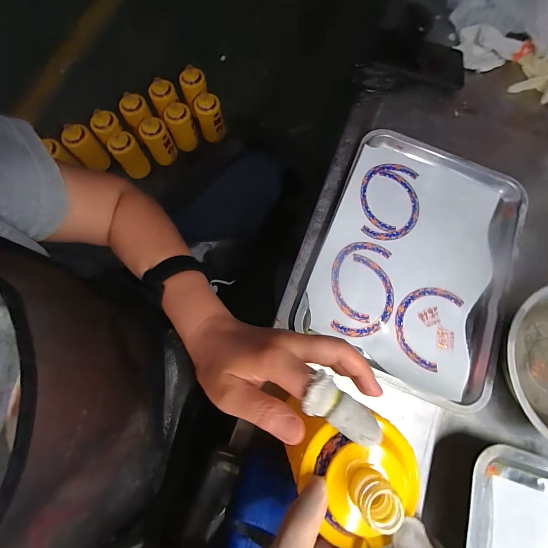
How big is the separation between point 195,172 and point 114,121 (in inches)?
12.65

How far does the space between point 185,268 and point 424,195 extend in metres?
0.374

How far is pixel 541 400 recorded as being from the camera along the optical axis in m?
0.371

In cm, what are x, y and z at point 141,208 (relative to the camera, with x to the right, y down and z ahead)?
(-15.3, -7.5, 32.8)

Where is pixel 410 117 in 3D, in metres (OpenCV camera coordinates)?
(0.231, -0.264, 0.480)

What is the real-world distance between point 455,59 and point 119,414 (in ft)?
2.442

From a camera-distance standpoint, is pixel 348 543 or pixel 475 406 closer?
pixel 348 543

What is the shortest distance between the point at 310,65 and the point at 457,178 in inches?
61.60

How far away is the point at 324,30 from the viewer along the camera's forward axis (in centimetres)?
136.0

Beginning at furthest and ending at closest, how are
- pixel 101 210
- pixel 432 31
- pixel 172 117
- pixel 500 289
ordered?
1. pixel 172 117
2. pixel 432 31
3. pixel 500 289
4. pixel 101 210

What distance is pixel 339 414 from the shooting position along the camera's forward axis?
0.196 metres

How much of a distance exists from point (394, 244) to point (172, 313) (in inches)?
12.63

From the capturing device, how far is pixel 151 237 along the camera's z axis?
31.4cm

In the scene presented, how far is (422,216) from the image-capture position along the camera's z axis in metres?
0.433

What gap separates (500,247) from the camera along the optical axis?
41.5cm

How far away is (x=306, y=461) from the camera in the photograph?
0.203 metres

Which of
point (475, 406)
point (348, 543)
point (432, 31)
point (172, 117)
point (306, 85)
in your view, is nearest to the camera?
point (348, 543)

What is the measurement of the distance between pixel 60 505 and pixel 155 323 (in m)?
0.175

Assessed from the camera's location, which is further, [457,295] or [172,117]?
[172,117]

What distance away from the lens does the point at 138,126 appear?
1.002 m

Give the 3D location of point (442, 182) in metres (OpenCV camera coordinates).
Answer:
(0.260, -0.142, 0.440)

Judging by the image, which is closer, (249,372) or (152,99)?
(249,372)

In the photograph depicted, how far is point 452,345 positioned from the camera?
38.5cm
